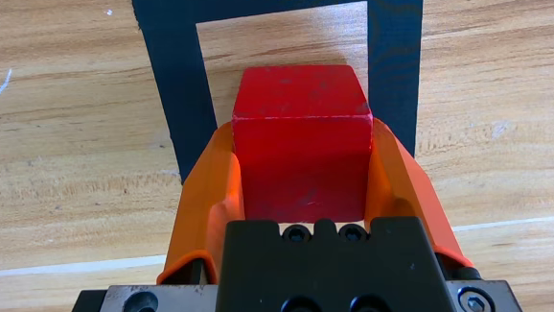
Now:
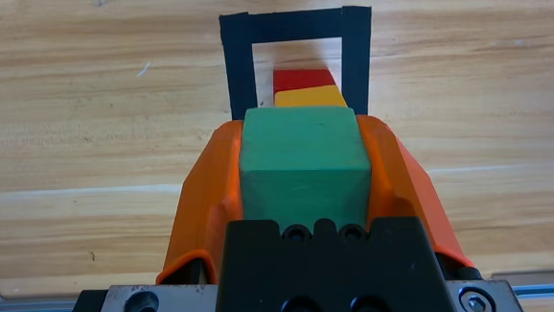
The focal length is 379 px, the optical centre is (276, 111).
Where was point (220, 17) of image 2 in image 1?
out of view
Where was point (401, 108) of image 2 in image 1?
[475, 124]
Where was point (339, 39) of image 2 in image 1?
[364, 5]
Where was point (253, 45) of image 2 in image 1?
[199, 27]
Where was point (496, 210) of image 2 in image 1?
out of view
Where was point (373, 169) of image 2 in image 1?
on the gripper
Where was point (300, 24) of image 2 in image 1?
out of view
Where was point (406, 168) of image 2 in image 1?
on the gripper
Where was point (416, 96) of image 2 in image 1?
[504, 103]
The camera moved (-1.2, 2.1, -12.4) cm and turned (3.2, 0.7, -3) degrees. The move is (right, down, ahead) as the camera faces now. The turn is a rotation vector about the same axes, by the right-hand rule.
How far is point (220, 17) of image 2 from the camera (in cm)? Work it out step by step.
Same point in image 1: out of view, so can't triangulate
Depth ≈ 25.5 cm
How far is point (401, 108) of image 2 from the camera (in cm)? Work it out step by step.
Same point in image 1: (475, 124)
Lens distortion: small
Corrected for the turn = (475, 124) rotated by (-3.2, -0.7, 3) degrees = (468, 155)
Parallax in x = 468 - 401 = 67 px
Pixels from centre = 468 - 276 = 192 px
Depth = (focal length × move right - pixels from centre × move ahead) / parallax = (379 × (-1.2) - 192 × (-12.4)) / 67 = (-454.8 - (-2380.8)) / 67 = 1926 / 67 = 28.7 cm
